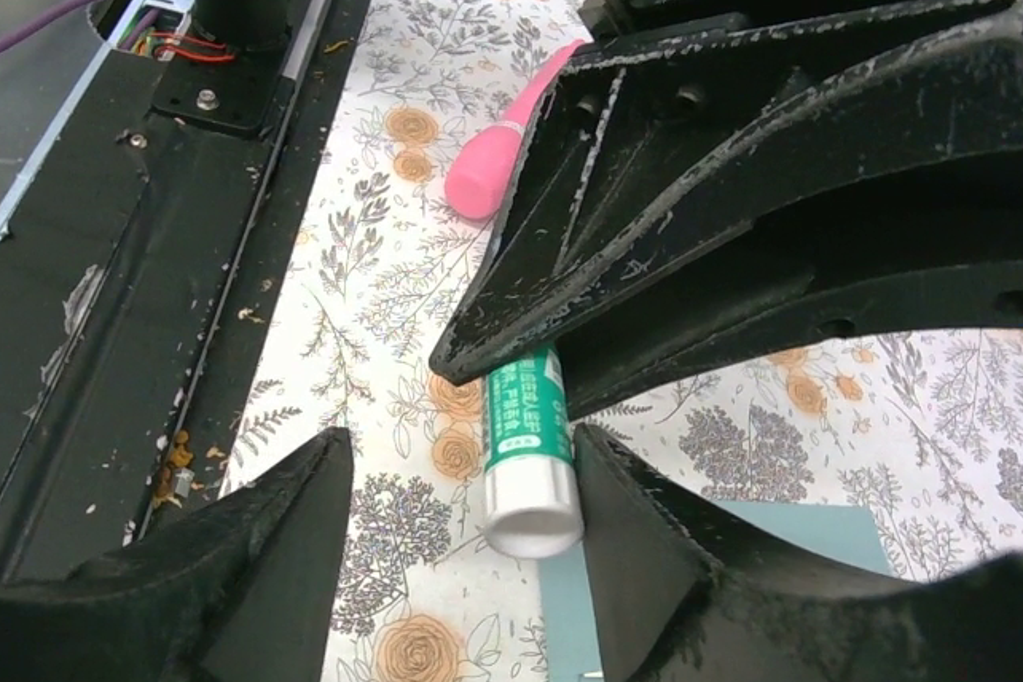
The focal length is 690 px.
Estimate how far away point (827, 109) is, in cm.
11.0
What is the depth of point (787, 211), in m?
0.153
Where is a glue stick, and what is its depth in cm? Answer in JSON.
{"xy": [534, 523], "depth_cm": 13.1}
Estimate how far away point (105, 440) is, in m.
0.335
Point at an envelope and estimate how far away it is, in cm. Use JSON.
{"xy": [835, 531], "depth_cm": 41.0}
